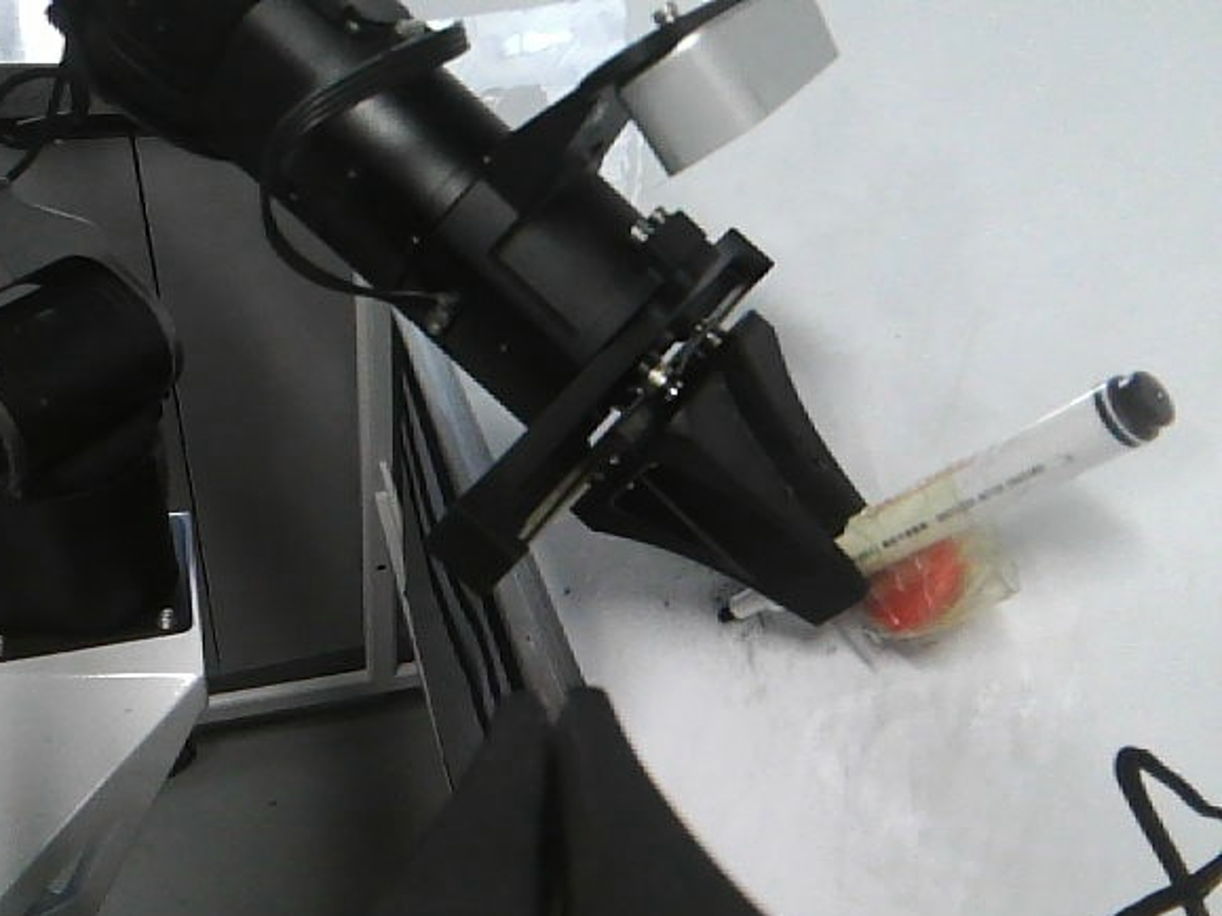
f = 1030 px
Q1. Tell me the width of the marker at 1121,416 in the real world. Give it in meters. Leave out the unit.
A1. 0.013

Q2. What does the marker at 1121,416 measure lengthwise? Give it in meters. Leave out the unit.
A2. 0.080

